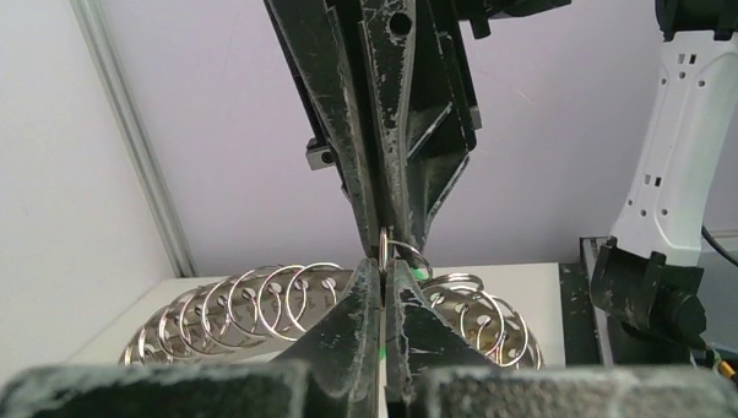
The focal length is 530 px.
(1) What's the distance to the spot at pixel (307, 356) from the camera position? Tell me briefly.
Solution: 8.4 cm, roughly.
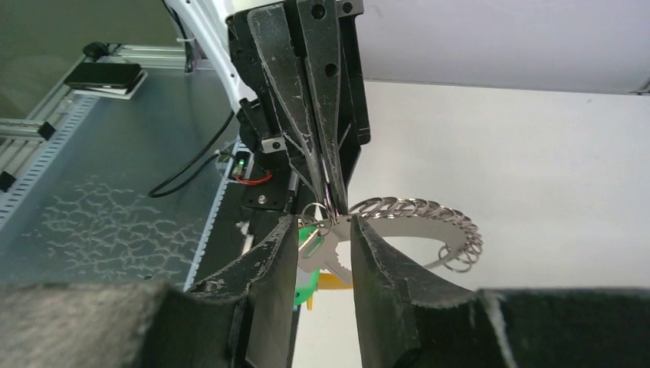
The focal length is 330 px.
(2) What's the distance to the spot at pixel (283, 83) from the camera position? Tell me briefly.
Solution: 18.9 cm, roughly.
